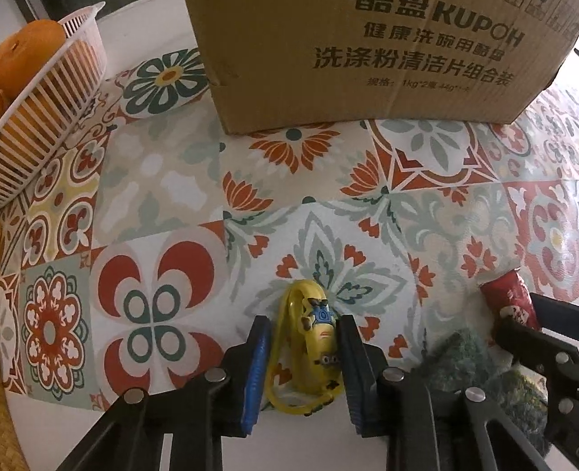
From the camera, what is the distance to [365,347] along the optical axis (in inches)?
3.60

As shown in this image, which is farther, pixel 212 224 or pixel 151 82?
pixel 151 82

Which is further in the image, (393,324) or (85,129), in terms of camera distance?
(85,129)

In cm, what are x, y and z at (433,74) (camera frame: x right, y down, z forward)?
(8.0, -9.4, 12.2)

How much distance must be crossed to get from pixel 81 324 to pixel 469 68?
0.277 m

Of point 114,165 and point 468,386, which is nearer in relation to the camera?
point 468,386

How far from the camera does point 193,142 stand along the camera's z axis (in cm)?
16.5

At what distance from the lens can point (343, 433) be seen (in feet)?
0.349

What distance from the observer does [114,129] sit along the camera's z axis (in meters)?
0.176

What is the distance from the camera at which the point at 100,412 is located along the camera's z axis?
0.109 meters

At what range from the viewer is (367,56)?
0.112 m

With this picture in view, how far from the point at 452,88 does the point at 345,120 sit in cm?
7.4

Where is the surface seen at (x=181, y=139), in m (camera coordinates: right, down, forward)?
(-0.072, -0.064, 0.166)

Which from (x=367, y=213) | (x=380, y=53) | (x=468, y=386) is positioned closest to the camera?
(x=468, y=386)

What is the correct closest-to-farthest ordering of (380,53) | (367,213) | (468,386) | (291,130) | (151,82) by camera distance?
(468,386), (380,53), (367,213), (291,130), (151,82)

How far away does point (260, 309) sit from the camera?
12.9 cm

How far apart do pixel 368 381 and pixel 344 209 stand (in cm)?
9.3

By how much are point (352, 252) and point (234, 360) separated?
7.9 cm

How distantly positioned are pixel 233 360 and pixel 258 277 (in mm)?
52

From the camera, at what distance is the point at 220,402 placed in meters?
0.069

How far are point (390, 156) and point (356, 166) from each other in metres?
0.025

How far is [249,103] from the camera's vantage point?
5.33 inches

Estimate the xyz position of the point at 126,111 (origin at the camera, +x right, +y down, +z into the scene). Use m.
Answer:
(-0.136, -0.105, 0.183)
